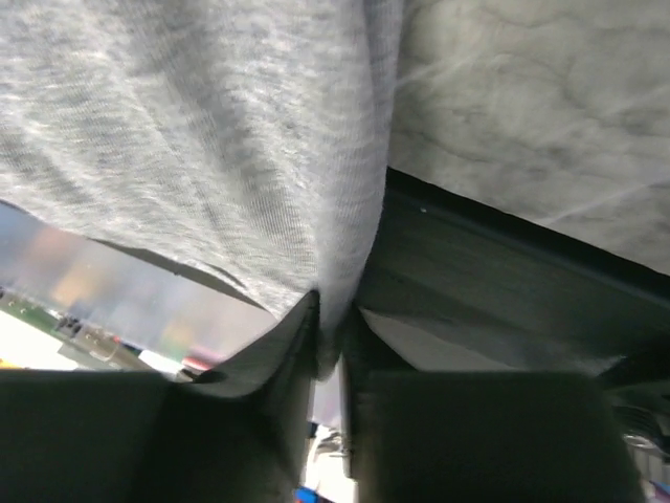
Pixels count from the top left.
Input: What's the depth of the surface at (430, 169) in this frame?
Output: 8.9 cm
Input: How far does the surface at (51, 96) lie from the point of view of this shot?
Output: 9.0 cm
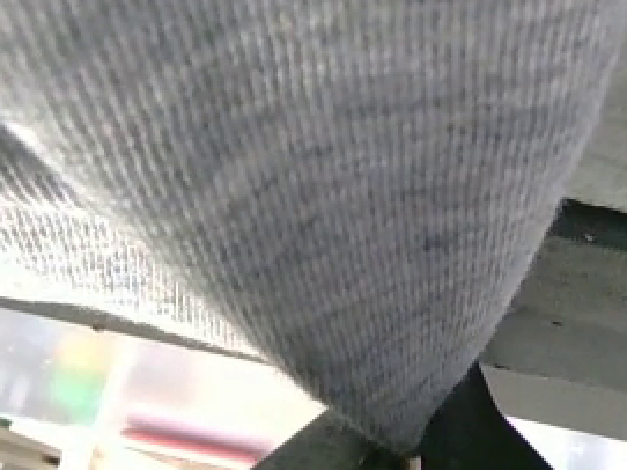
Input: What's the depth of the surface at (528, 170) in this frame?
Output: 7.6 cm
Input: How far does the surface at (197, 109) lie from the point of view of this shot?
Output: 7.1 cm
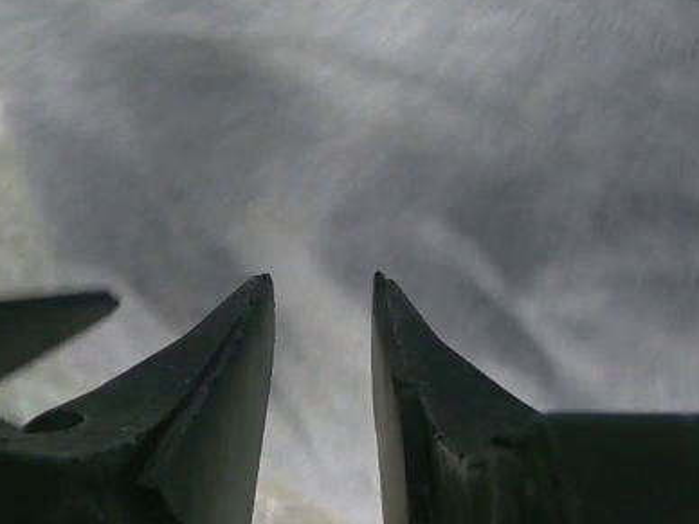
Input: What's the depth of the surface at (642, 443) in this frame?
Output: 3.4 cm
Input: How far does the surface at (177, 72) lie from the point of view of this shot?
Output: 18.3 cm
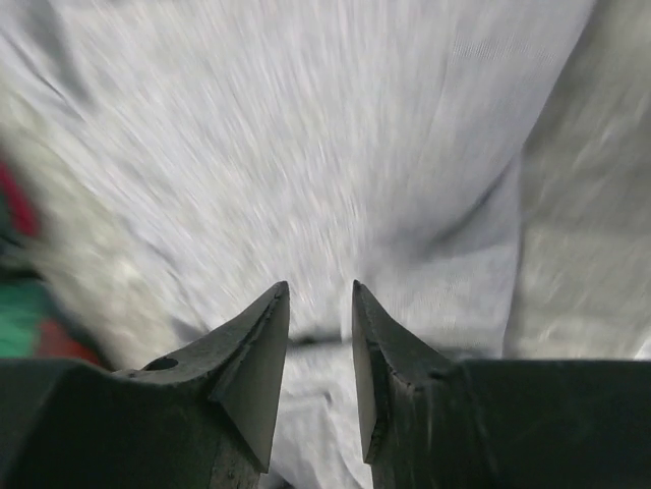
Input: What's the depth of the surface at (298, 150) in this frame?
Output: 18.2 cm
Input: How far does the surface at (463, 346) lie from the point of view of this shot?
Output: 19.2 cm
